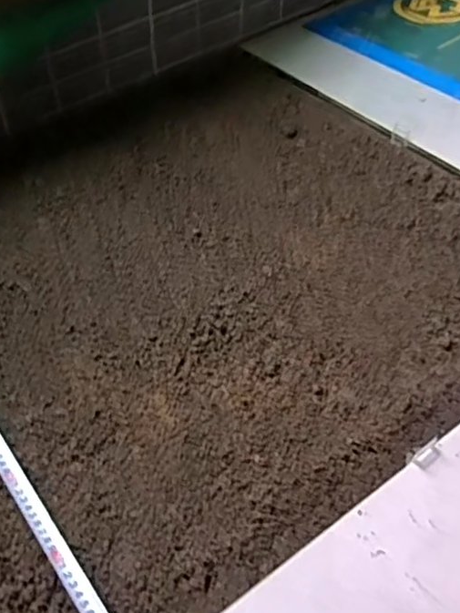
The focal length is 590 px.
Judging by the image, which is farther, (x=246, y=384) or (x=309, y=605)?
(x=246, y=384)

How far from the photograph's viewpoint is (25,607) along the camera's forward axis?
0.52 metres

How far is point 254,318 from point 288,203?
0.23m

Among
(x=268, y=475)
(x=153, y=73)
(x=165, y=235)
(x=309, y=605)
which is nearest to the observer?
(x=309, y=605)

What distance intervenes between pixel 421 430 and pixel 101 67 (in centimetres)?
79.5

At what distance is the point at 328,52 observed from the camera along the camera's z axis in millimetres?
1157

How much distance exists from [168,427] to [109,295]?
8.33 inches

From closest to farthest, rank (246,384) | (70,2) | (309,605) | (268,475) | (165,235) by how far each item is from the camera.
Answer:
(309,605), (268,475), (246,384), (165,235), (70,2)

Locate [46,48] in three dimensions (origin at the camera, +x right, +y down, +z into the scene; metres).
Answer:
(-0.301, -0.418, 0.951)

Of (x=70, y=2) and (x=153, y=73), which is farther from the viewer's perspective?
(x=153, y=73)

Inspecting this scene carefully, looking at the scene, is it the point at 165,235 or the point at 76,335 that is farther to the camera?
the point at 165,235

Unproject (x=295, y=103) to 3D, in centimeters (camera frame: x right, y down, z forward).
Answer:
(10.9, -35.4, 106.3)

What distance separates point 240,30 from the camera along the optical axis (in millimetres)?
1172

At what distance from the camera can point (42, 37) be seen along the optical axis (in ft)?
3.08

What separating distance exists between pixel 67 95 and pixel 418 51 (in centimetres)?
64.9

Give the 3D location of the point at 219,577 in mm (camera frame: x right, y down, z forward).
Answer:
(-12, 249, 536)

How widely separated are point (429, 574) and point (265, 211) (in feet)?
1.69

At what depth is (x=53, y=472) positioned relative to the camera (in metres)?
0.60

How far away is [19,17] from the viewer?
0.90m

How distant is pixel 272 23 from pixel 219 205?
0.54 metres

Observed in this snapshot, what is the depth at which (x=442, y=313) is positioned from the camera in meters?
0.74

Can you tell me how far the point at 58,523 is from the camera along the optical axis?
22.16 inches

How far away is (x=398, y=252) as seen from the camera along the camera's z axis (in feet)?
2.64
